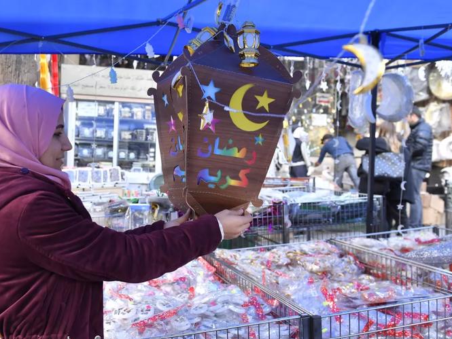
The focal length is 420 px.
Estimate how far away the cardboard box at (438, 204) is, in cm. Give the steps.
Opposite edges: (438, 195), (438, 212)
Physical size ≈ 28.9 cm
Size in the image = 212 - 195 = 17 px
Depth = focal length × physical size / size in the image = 420 × 28.9 / 17 = 714.0 cm
